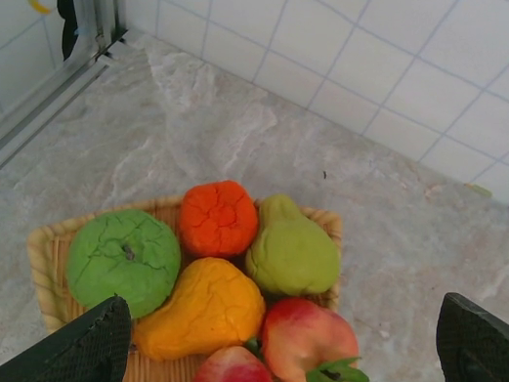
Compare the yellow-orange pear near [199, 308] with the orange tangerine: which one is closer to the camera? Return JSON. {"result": "yellow-orange pear"}
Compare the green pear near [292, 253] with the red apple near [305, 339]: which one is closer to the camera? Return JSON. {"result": "red apple"}
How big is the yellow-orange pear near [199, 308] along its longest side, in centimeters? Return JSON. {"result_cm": 7.2}
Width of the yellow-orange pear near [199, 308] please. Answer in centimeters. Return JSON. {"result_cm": 4.9}
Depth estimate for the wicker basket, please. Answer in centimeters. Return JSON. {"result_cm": 24.9}
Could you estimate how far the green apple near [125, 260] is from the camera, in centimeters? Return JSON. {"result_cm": 22.8}
